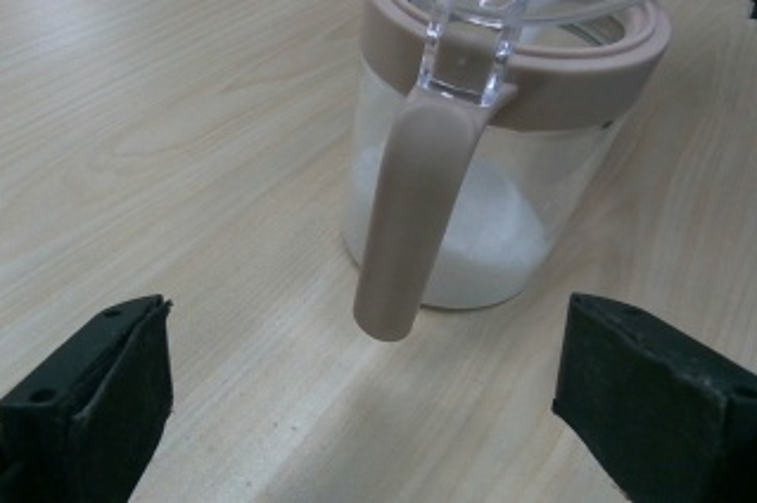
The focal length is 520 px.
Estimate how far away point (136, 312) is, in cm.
8.7
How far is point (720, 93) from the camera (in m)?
0.30
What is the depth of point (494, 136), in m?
0.13
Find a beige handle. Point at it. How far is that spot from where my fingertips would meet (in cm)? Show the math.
Where the fingertips would meet: at (369, 319), depth ≈ 11.4 cm
Beige handle: at (435, 136), depth ≈ 10.7 cm
Forward = object depth - fingertip depth = 10.7 - 11.4 = -0.7 cm
Right of the fingertips ≈ 1.3 cm
Down from the fingertips ≈ -3.8 cm
Straight-line distance = √(forward² + right² + down²) = √((-0.7)² + 1.3² + (-3.8)²) = 4.1 cm
